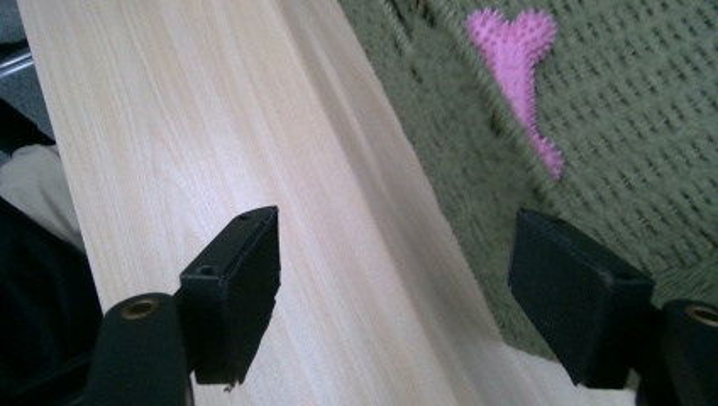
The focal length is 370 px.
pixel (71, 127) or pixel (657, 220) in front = pixel (657, 220)
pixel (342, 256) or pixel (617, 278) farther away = pixel (342, 256)
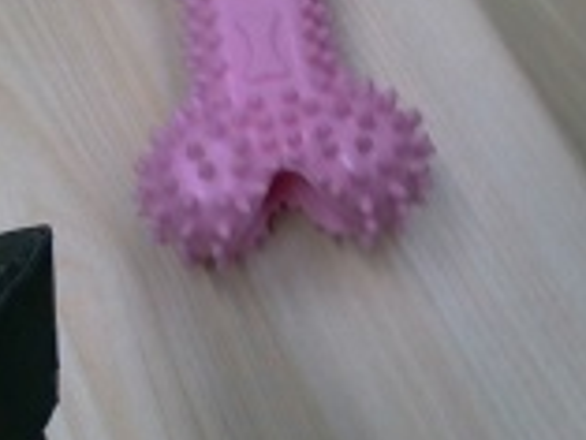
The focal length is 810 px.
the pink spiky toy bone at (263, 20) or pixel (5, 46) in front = pink spiky toy bone at (263, 20)
